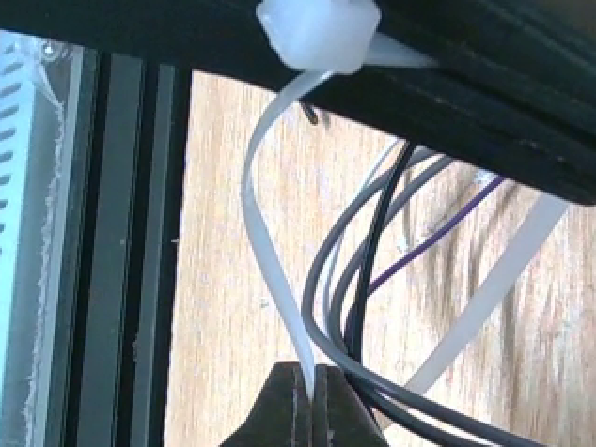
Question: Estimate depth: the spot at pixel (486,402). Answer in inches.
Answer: 7.0 in

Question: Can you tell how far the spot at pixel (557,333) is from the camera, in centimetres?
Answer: 17.0 cm

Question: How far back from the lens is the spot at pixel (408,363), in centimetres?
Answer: 19.3 cm

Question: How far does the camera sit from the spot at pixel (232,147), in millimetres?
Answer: 256 mm

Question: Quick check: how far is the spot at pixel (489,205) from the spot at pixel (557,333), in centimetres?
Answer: 3.8 cm

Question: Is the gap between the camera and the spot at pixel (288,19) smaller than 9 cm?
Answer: yes

